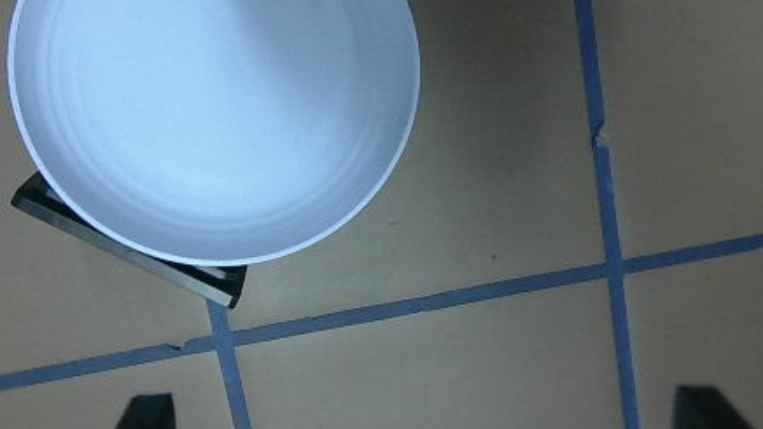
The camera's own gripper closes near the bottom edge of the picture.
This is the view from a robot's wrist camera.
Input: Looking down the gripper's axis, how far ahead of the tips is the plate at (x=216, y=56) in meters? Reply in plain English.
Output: The plate at (x=216, y=56) is 0.285 metres ahead.
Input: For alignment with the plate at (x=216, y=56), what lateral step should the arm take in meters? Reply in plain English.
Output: From here, 0.089 metres left.
